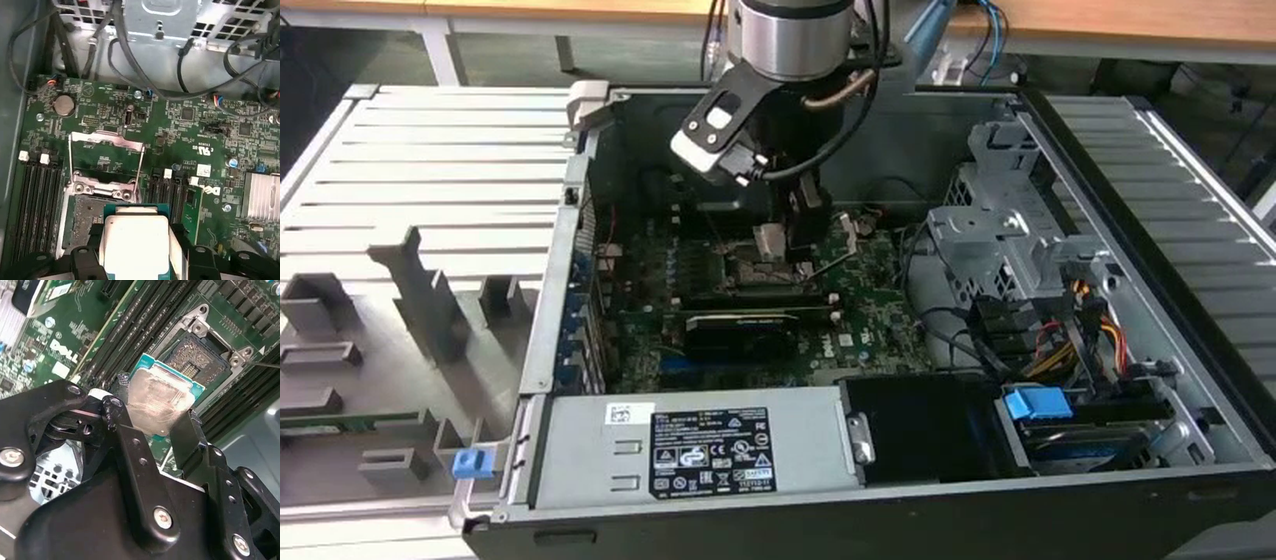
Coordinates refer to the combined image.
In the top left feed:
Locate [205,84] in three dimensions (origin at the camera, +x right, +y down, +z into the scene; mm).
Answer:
(69, -59, 251)

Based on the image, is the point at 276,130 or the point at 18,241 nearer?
the point at 18,241

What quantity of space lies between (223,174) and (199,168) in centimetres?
2.4

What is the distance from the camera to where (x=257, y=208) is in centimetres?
22.2

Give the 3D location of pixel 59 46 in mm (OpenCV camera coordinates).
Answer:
(-88, -102, 249)

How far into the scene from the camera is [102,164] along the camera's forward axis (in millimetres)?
227

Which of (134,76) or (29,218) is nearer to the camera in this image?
(29,218)

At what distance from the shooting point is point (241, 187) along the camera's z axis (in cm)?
23.2

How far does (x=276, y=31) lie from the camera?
171 mm

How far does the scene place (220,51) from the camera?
0.26 meters

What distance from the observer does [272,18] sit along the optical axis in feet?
0.64

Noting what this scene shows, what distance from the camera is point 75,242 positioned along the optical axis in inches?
8.53

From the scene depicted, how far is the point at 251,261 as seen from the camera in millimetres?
105

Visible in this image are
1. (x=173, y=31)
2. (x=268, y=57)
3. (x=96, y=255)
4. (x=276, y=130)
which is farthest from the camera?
(x=276, y=130)

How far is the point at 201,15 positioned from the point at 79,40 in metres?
0.13

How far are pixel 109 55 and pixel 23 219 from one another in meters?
0.17

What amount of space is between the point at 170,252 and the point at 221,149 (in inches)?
4.83
